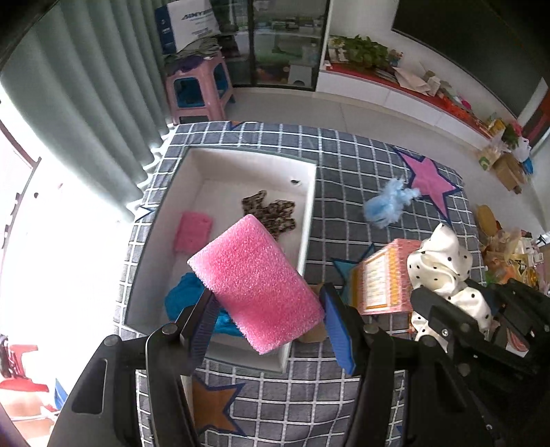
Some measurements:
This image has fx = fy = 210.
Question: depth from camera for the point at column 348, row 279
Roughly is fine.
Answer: 32 cm

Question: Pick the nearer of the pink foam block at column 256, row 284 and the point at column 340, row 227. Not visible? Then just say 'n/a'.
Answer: the pink foam block at column 256, row 284

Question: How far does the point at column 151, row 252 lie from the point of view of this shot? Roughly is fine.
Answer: 25 cm

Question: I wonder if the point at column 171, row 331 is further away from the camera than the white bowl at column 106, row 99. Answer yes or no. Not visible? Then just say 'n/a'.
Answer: n/a

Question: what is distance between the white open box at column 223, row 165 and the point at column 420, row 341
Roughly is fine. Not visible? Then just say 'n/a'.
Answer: 34 cm

